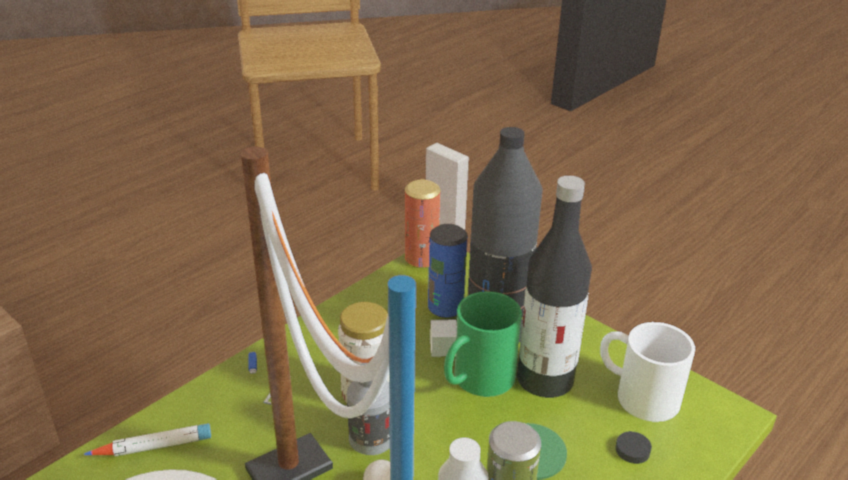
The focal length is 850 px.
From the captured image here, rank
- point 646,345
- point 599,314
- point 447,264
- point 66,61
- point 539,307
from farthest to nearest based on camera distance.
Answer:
point 66,61 → point 599,314 → point 447,264 → point 646,345 → point 539,307

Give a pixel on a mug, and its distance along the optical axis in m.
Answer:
(484, 349), 1.051 m

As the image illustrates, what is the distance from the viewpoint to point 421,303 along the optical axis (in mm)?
1254

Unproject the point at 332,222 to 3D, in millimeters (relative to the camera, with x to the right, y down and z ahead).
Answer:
(-301, -58, 2784)

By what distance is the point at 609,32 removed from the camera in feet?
11.380

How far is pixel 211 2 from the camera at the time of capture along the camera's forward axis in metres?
4.165

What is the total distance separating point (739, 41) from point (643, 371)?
3594mm

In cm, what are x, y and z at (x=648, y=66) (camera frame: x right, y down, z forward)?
(102.3, -79.0, 385.7)

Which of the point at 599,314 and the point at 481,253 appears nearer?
the point at 481,253

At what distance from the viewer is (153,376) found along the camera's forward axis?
85.68 inches

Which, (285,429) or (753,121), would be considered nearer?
(285,429)

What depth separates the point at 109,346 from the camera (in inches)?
89.30

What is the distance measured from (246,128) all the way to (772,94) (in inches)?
88.33

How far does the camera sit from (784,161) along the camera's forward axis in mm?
3174

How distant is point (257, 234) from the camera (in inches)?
31.12

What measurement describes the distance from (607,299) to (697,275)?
1.051 feet

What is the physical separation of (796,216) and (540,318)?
84.57 inches

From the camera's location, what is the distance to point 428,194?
1252 mm
